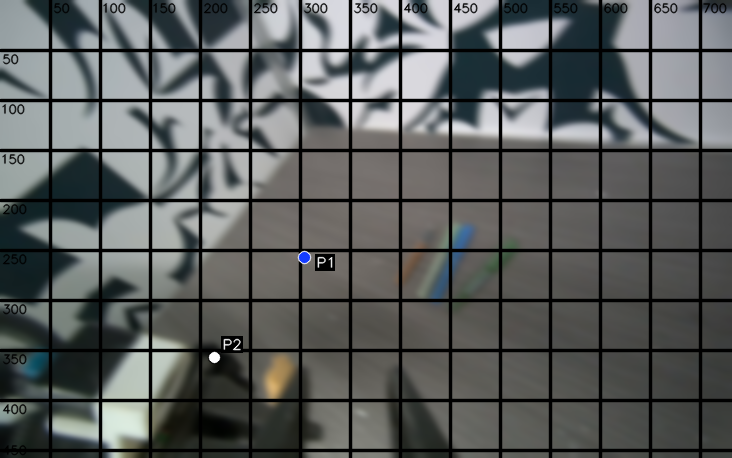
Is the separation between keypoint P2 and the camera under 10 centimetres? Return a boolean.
false
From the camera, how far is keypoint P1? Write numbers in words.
fifty-three centimetres
